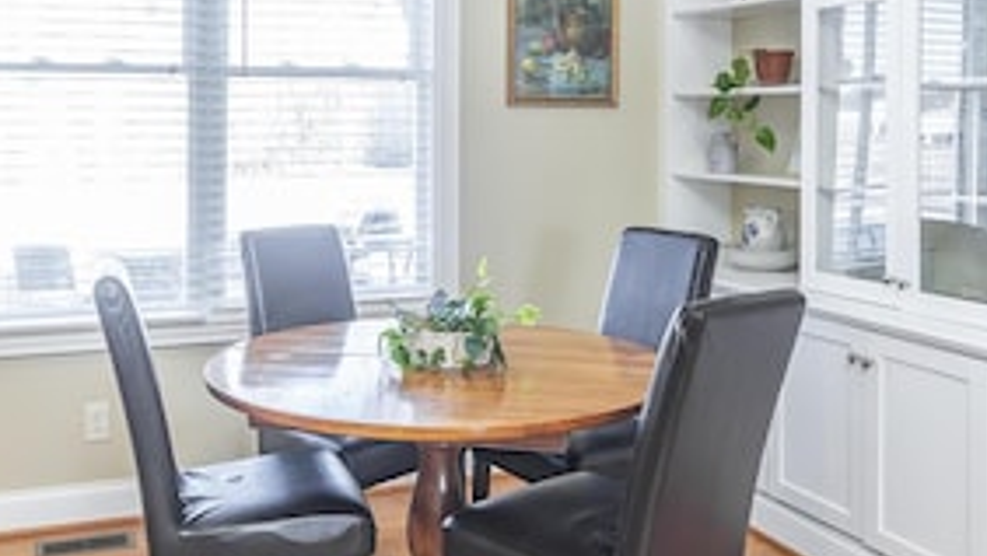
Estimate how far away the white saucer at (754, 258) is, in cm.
383.4
